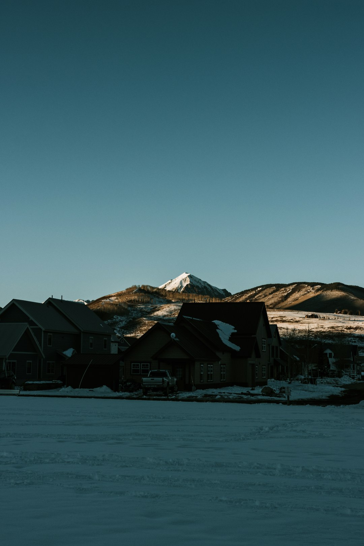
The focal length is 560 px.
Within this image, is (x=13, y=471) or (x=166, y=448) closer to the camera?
(x=13, y=471)

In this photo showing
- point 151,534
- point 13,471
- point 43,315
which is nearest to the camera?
point 151,534

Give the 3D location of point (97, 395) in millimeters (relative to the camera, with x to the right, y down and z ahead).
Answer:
(-6541, 9492, 43312)

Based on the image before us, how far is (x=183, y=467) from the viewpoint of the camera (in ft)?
39.9

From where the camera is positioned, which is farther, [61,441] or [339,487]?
[61,441]

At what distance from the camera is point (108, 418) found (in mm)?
23859

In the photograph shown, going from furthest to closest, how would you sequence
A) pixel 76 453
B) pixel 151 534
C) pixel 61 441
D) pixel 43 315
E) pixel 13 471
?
pixel 43 315 > pixel 61 441 > pixel 76 453 > pixel 13 471 > pixel 151 534

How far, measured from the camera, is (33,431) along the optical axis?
18.4 m

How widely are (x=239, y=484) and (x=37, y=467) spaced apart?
14.3 feet

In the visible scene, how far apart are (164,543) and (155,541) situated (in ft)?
0.50

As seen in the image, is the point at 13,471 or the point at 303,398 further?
the point at 303,398

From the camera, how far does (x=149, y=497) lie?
9.41 meters

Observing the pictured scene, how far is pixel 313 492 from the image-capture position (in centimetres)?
984

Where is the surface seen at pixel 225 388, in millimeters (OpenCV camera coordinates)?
(4190, 10963, 53250)

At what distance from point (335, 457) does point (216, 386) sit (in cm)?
3910

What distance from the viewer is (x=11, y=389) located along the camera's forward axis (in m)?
45.5

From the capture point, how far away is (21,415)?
81.5ft

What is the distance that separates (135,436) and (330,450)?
19.7 feet

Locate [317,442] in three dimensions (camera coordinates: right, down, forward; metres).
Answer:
(4.03, 5.04, 16.64)

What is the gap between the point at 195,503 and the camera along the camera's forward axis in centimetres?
903

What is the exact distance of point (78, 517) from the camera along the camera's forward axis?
26.4 feet

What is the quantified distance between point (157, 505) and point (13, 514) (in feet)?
7.19

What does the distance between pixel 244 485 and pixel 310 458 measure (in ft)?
12.5
